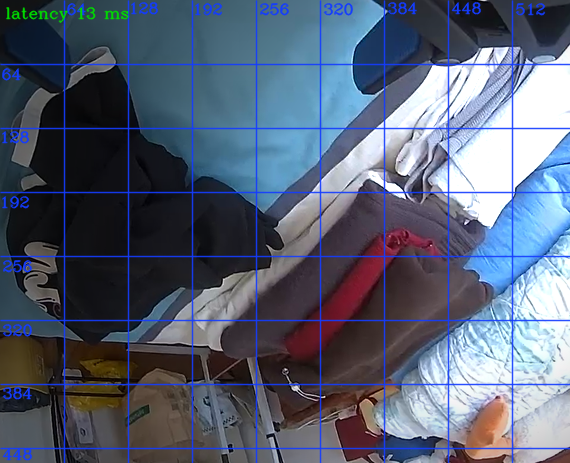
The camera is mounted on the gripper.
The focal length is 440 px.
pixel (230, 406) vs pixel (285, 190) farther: Pixel (230, 406)
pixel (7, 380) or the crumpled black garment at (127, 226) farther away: Pixel (7, 380)
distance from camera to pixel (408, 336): 552 millimeters
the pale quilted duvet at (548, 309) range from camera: 616 millimeters
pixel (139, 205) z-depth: 365 millimeters
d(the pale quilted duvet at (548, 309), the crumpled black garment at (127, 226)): 634 millimeters
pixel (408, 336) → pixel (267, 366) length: 1047 millimeters
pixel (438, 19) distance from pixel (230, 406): 1925 millimeters
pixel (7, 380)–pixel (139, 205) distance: 1373 millimeters
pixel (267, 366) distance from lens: 1518 millimeters
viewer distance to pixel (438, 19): 76 millimeters
